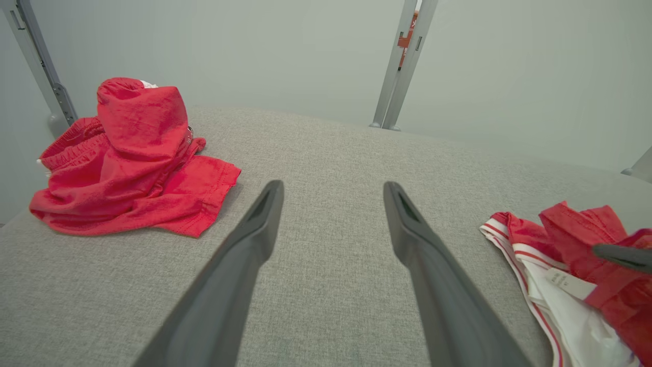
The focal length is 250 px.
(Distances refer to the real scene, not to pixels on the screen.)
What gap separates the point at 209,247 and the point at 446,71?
0.751 meters

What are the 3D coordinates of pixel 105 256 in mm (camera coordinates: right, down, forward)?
(-181, 68, 200)

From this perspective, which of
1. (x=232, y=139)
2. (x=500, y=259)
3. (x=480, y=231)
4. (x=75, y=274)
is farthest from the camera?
(x=232, y=139)

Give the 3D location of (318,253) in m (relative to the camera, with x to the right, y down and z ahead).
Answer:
(-0.006, 0.071, 0.226)

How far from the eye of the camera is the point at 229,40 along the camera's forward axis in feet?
2.209

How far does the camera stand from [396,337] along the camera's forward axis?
18.2cm

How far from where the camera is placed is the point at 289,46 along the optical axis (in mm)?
681

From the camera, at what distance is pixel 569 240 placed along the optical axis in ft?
0.660

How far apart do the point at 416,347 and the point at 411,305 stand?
0.030 metres

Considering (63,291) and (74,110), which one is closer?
(63,291)

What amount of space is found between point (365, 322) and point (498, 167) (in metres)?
0.351

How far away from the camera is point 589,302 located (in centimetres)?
18.3

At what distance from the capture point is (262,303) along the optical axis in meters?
0.188

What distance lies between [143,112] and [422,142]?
0.401 metres

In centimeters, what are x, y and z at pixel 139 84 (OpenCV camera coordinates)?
(-20.7, -10.1, 27.3)

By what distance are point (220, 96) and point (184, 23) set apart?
205 mm

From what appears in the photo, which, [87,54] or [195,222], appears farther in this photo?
[87,54]

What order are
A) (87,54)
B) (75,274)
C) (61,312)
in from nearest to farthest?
(61,312) < (75,274) < (87,54)

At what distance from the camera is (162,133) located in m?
0.253

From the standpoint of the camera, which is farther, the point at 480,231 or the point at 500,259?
the point at 480,231

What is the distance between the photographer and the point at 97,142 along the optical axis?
24.2 cm

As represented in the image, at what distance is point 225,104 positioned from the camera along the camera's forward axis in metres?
0.778

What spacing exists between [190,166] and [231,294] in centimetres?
23.4
